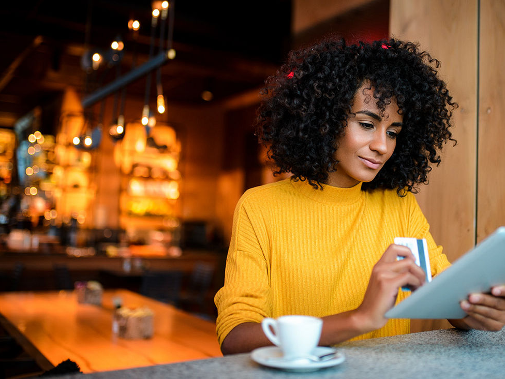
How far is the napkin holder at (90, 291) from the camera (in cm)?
409.0
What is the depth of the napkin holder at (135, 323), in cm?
292.6
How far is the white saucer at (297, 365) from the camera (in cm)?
90.7
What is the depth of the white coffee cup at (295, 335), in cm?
92.4
